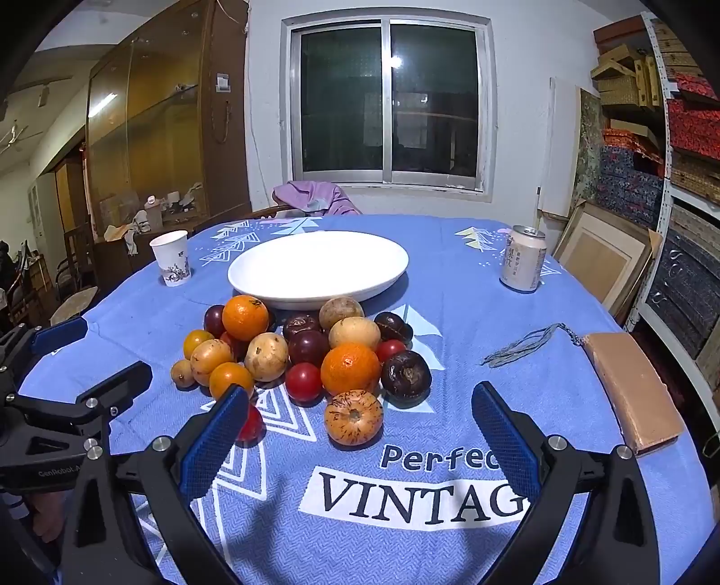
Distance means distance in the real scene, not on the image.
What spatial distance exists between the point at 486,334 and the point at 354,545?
0.825 feet

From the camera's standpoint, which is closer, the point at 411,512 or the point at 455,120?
the point at 411,512

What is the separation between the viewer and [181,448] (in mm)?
61

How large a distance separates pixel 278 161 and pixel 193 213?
0.560 meters

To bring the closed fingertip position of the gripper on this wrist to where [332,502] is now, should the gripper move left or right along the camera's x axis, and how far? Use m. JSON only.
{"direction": "left", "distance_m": 0.019}

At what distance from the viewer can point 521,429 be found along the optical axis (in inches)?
2.77

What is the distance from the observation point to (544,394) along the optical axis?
0.206 m

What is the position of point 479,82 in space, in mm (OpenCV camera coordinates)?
(664, -1266, 1071)

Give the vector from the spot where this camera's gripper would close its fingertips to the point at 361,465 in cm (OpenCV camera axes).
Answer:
(-0.1, 7.1, 3.7)

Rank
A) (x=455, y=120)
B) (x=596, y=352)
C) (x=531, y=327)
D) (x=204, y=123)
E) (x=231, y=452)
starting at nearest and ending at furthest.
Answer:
1. (x=231, y=452)
2. (x=596, y=352)
3. (x=531, y=327)
4. (x=204, y=123)
5. (x=455, y=120)

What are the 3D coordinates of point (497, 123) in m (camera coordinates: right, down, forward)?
(0.715, -0.972, 1.098)

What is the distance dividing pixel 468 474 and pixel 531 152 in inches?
63.42

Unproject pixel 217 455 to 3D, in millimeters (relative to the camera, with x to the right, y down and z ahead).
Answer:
(-48, 49, 73)

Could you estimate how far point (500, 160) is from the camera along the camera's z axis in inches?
47.52

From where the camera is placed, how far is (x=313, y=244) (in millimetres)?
485

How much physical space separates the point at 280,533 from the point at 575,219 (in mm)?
1711

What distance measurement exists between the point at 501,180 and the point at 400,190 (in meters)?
0.571

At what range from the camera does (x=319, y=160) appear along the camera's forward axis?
150.7 cm

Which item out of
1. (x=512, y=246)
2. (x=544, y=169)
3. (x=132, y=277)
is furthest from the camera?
(x=544, y=169)

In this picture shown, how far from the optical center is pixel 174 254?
0.382 m

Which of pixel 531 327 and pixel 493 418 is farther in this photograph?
pixel 531 327

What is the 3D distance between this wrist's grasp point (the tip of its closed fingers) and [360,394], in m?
0.058

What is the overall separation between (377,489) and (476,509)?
6.6cm

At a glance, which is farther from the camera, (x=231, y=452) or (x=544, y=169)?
(x=544, y=169)

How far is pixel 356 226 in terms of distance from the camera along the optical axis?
62.4 cm

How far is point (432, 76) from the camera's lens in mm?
1116

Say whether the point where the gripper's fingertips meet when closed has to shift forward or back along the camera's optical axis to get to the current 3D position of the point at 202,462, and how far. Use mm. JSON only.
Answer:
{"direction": "back", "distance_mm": 66}
